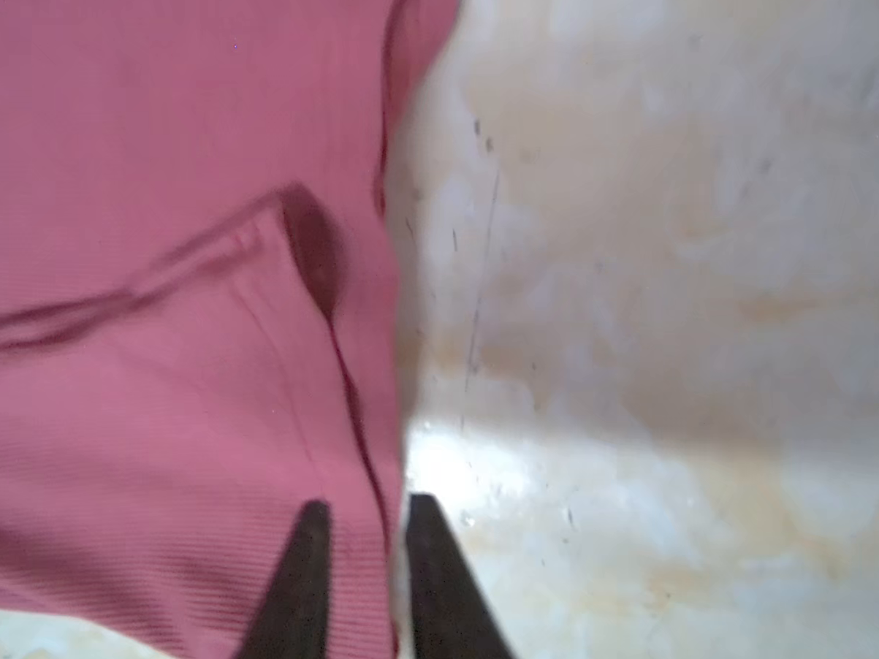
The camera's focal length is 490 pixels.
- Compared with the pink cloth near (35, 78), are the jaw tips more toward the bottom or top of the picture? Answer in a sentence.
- The jaw tips are closer to the bottom edge than the pink cloth near (35, 78).
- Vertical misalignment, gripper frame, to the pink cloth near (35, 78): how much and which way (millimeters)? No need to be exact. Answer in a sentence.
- The pink cloth is 66 mm up.
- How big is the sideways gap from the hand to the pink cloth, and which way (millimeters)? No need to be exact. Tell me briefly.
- Approximately 100 mm to the left.
